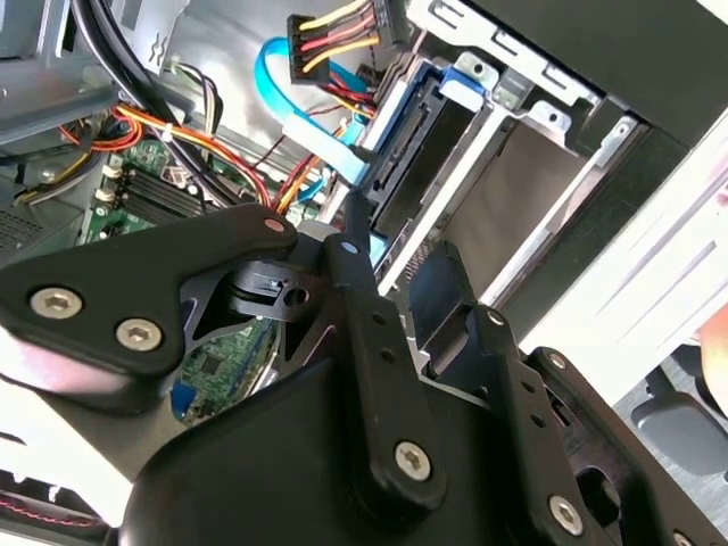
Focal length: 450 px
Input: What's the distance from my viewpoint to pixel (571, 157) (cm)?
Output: 19.9 centimeters
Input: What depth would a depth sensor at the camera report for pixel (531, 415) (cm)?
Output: 8.7 centimeters
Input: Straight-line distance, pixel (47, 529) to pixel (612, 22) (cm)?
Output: 41.1 centimeters
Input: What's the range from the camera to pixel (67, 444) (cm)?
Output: 6.2 centimeters
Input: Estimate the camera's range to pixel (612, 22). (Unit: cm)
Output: 14.6 centimeters
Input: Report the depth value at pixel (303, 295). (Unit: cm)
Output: 11.2 centimeters
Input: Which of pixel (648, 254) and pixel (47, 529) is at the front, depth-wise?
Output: pixel (47, 529)
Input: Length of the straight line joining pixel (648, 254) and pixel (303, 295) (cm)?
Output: 37.3 centimeters
